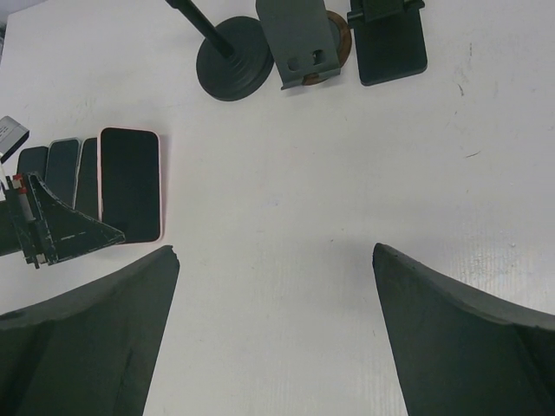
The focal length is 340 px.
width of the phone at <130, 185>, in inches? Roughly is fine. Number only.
3
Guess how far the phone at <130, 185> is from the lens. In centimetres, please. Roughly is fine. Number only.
44
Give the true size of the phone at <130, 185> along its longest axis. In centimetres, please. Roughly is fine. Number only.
15
